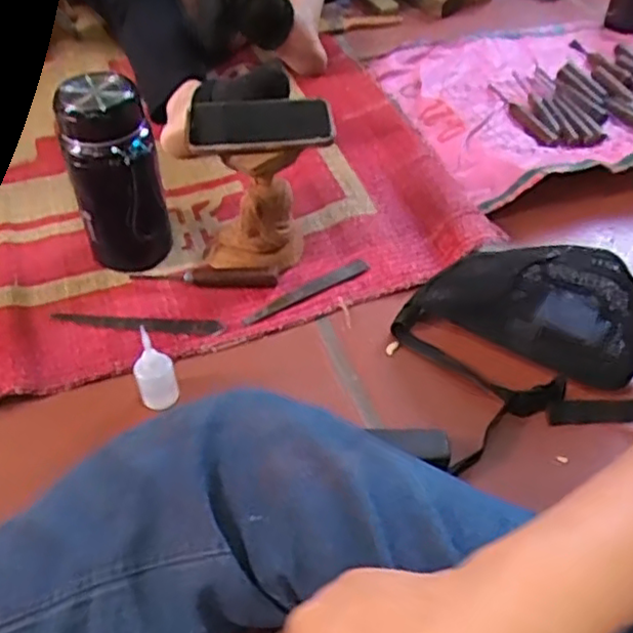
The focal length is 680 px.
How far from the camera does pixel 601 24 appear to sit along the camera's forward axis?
1.185m

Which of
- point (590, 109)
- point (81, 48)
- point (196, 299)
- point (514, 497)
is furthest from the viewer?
point (81, 48)

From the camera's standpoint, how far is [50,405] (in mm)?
661

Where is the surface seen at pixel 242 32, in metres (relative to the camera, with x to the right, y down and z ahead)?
(-0.114, -0.436, 1.036)

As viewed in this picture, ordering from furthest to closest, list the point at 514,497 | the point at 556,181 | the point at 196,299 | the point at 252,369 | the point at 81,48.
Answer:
the point at 81,48, the point at 556,181, the point at 196,299, the point at 252,369, the point at 514,497

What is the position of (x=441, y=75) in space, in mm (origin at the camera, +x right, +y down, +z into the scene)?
(199, -383, 1074)

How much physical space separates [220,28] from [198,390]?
0.638 m

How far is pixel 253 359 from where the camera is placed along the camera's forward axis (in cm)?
70.7

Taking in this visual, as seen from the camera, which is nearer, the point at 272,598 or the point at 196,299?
the point at 272,598

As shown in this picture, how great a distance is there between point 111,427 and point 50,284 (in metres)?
0.214

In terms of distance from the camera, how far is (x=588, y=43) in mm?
1146

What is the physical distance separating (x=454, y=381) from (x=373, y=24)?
31.28 inches

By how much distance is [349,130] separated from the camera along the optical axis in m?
0.959

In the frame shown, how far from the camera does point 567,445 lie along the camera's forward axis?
65.0 cm

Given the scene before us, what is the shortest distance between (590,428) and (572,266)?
0.159 m

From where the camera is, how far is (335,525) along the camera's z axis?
352 mm

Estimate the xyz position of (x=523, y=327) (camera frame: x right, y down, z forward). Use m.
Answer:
(0.215, 0.011, 0.700)

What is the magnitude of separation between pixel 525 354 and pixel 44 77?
2.904 feet

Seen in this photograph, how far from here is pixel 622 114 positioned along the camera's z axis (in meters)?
1.002

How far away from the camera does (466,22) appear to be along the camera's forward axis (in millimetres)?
1192

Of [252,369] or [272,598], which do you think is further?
[252,369]

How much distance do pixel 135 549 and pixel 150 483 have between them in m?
0.035

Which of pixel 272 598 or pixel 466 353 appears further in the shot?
pixel 466 353
